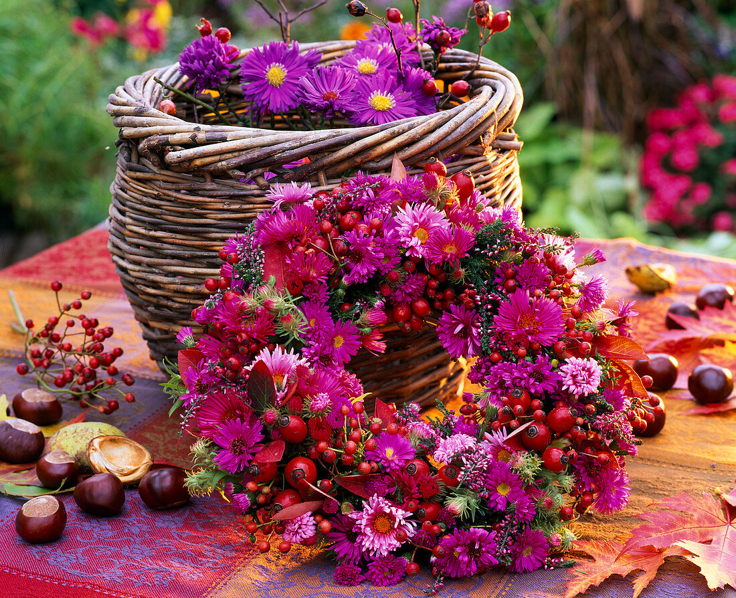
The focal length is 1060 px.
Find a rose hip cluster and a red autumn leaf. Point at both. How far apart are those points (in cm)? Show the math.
Rose hip cluster: pixel (75, 356), depth: about 85.7 cm
Red autumn leaf: pixel (616, 566), depth: about 61.6 cm
Gap across the image: about 39.6 cm
Depth gap = 85.7 - 61.6 = 24.1 cm
Total distance = sqrt(gap across the image^2 + depth gap^2) = sqrt(39.6^2 + 24.1^2) = 46.4 cm
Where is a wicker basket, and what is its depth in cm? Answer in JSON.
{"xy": [216, 198], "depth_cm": 69.3}
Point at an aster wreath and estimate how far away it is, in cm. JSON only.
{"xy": [397, 451], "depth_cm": 60.0}
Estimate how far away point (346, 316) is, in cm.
63.8
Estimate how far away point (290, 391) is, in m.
0.598
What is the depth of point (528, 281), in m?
0.635
